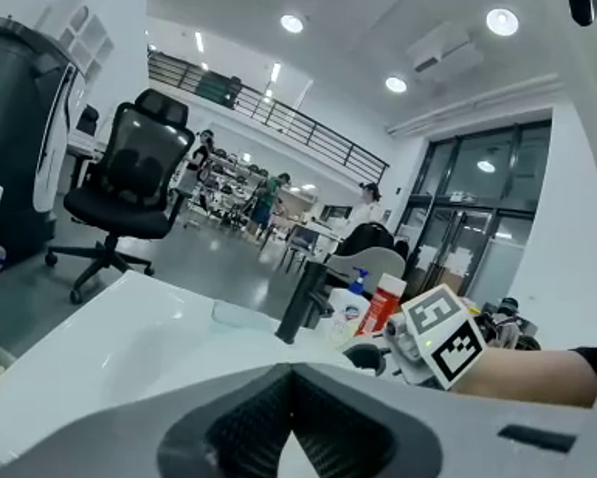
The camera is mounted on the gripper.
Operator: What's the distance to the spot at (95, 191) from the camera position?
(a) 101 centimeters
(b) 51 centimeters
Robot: a
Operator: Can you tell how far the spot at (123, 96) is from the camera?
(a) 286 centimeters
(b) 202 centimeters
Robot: a
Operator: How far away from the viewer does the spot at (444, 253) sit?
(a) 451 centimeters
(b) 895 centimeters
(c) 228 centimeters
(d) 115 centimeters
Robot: a
